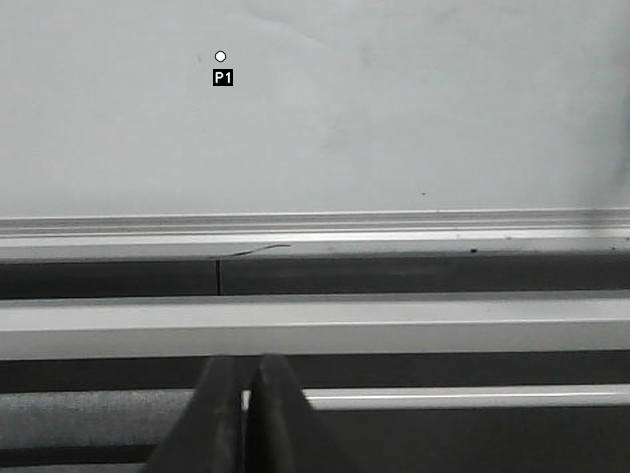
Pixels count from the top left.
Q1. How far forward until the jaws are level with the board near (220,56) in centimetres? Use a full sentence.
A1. Depth-wise, along the approach, the board near (220,56) lies in front of the fingers by 12.3 cm.

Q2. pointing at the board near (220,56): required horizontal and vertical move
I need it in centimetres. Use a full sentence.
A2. Before approaching the board near (220,56), the arm must first move 0.6 cm left and 4.5 cm up.

